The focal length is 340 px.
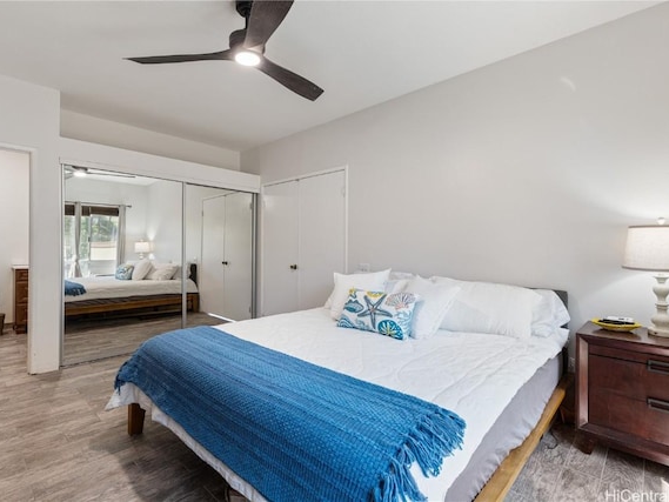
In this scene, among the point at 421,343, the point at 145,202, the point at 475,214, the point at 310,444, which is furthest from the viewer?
the point at 145,202

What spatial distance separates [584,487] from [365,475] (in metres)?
1.48

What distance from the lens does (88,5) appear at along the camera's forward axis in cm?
204

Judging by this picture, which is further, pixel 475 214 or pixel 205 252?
pixel 205 252

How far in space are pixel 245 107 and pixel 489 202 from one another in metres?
2.57

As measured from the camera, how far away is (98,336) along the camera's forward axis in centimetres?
360

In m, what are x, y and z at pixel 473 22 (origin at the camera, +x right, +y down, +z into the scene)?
(0.89, -1.48, 2.22)

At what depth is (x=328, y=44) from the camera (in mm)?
2433

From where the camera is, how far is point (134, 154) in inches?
142

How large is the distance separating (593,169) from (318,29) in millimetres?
2060

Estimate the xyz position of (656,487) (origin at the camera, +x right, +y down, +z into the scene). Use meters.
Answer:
(1.59, 1.17, 1.72)

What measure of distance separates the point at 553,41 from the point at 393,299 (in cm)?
214

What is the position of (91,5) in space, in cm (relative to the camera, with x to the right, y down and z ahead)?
(-150, -151, 204)

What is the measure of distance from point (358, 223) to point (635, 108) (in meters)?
2.26

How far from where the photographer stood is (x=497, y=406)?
134 centimetres

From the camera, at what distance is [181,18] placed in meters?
2.16

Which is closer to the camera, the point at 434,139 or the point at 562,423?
the point at 562,423

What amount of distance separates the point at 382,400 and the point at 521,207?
2021 millimetres

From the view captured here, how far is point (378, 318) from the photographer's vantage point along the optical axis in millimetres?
2265

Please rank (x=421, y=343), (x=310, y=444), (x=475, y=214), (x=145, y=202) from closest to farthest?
(x=310, y=444) → (x=421, y=343) → (x=475, y=214) → (x=145, y=202)

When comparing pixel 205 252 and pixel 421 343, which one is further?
pixel 205 252

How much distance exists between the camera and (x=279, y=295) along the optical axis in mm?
4520

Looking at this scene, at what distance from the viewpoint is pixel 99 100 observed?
3342 millimetres
